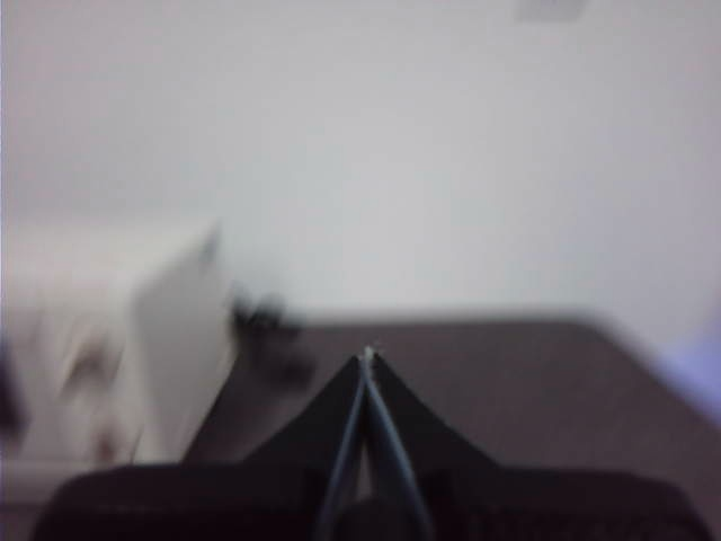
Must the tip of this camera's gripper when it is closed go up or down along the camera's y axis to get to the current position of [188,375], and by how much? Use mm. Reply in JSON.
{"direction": "down", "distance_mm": 67}

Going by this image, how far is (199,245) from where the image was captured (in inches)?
18.77

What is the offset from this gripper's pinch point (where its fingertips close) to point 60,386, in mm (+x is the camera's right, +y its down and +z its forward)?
(-217, 57, 225)

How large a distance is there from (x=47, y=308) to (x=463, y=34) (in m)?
0.594

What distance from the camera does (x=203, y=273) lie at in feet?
1.582

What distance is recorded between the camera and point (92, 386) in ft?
1.167

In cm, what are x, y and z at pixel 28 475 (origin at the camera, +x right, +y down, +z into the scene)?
(-26.4, 16.0, 39.4)

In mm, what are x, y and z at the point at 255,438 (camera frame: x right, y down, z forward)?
(-114, 169, 506)

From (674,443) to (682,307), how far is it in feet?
1.306

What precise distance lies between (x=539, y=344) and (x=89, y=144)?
67.8cm

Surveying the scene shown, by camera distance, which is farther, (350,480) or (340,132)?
(340,132)

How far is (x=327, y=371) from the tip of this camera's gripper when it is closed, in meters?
0.511

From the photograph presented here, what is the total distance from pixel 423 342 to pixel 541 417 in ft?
0.671

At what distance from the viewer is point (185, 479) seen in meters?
0.056

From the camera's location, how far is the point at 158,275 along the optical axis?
38.5 centimetres

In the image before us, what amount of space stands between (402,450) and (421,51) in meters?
0.690

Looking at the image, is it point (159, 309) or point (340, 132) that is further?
point (340, 132)

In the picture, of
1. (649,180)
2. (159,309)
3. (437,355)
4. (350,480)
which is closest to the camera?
(350,480)

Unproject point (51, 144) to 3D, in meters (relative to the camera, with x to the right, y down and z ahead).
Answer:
(-0.437, -0.171, 0.701)

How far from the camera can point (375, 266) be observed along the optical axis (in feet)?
2.576

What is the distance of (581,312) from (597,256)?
92 millimetres

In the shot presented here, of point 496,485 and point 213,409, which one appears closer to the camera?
point 496,485

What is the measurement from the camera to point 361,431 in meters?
0.114

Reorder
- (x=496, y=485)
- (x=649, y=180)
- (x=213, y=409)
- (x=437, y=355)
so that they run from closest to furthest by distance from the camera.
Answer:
(x=496, y=485) < (x=213, y=409) < (x=437, y=355) < (x=649, y=180)

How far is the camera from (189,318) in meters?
0.447

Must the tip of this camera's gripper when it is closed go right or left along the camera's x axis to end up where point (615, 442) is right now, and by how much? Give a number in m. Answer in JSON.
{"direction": "right", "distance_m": 0.243}

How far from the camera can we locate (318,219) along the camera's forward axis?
0.755 meters
